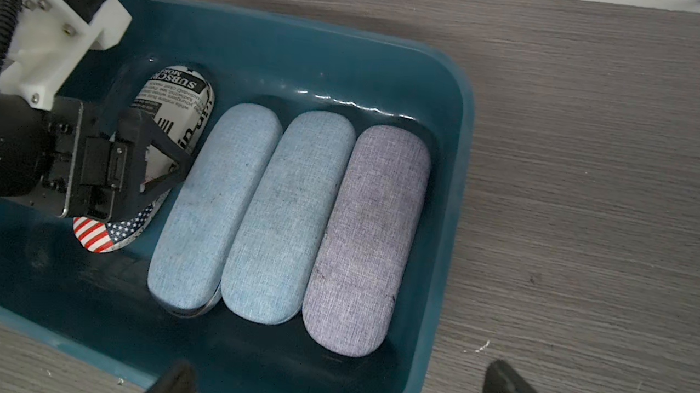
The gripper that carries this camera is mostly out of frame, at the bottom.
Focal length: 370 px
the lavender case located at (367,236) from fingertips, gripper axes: right: 13mm, then down: 61mm, then forward: 140mm
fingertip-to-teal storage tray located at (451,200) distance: 148mm
